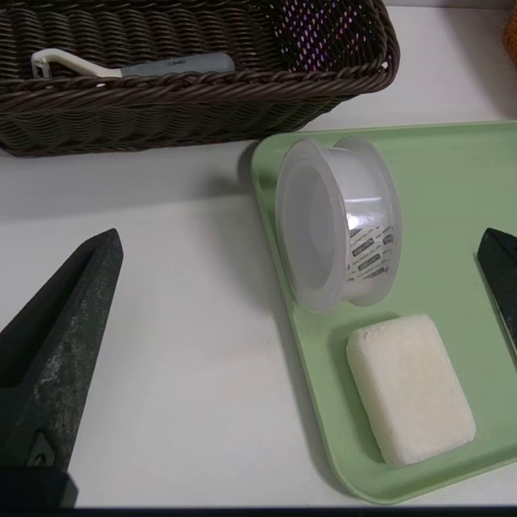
the tray at (472, 169) depth from viewpoint (m)	0.408
the tray at (472, 169) distance from the white block at (421, 417) (m)	0.235
camera-to-white block at (421, 417) distance (m)	0.279
